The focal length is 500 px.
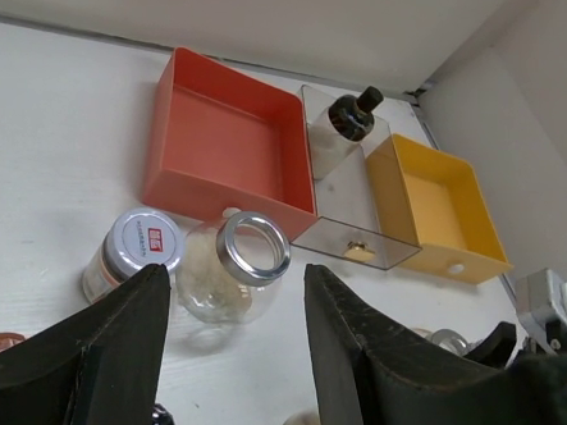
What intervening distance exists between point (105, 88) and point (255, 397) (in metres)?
0.379

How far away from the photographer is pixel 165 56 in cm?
65.4

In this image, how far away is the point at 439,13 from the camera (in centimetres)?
82.9

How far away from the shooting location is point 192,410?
0.436 meters

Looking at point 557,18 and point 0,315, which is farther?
point 557,18

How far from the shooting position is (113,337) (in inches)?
3.51

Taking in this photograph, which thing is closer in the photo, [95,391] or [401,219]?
[95,391]

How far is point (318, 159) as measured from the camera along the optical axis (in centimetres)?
65.5

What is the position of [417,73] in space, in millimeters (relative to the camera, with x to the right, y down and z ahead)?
(254, -263, 967)

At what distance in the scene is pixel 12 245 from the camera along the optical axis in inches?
16.54

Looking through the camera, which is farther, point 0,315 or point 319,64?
point 319,64

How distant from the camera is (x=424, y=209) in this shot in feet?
2.640

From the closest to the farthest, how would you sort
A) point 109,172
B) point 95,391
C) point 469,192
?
point 95,391 < point 109,172 < point 469,192

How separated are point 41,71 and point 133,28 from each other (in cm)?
15.2

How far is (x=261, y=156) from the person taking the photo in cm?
65.4

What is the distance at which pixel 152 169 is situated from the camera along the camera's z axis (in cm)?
50.0

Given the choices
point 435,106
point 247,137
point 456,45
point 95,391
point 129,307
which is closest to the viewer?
point 95,391

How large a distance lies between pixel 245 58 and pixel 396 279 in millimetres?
395

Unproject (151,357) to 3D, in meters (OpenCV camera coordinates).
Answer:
(-0.033, 0.036, 0.121)

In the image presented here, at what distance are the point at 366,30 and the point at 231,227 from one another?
0.509m

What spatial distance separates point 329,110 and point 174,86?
0.647 ft

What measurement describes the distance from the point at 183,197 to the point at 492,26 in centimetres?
69.5

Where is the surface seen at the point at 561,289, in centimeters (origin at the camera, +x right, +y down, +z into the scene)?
(16.6, 4.7, 30.8)
